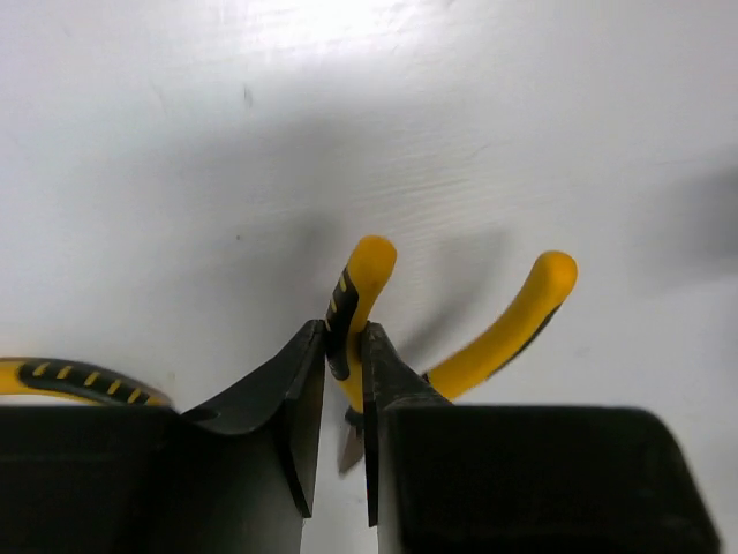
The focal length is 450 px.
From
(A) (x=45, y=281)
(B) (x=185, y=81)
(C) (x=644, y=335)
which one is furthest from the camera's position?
(C) (x=644, y=335)

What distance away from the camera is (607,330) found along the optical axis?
22.1cm

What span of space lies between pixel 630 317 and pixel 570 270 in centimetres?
11.2

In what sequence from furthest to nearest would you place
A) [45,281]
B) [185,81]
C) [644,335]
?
[644,335], [45,281], [185,81]

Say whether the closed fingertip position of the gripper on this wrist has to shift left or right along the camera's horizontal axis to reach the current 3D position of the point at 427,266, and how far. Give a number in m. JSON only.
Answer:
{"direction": "right", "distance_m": 0.034}

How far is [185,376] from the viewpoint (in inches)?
8.09

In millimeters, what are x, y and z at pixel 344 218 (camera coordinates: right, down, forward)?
(-6, -25, 183)

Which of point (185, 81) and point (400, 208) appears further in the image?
point (400, 208)

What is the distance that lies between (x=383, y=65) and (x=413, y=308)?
0.329 feet

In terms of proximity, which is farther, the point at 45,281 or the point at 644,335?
the point at 644,335

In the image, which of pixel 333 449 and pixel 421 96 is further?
pixel 333 449

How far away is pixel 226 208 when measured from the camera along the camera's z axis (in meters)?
0.177

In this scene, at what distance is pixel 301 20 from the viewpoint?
15.3 centimetres

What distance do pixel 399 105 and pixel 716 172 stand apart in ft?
0.466

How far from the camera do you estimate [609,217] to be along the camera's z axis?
0.642 feet

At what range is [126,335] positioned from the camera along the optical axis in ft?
0.636

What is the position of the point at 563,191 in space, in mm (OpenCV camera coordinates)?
(85, -38, 188)

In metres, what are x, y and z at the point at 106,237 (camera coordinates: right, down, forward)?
(-0.099, -0.017, 0.176)

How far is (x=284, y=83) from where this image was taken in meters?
0.161

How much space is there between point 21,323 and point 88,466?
0.198 m

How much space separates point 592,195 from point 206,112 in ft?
0.518

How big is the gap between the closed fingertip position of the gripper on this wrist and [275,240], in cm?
5.6

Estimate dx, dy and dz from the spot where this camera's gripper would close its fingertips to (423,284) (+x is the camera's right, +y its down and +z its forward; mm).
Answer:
(33, -15, 50)

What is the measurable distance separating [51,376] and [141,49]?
13.4cm

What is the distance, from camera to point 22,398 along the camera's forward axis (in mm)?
201

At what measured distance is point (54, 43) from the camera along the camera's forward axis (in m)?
0.149

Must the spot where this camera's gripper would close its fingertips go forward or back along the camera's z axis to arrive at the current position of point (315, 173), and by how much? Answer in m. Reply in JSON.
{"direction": "forward", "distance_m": 0.025}
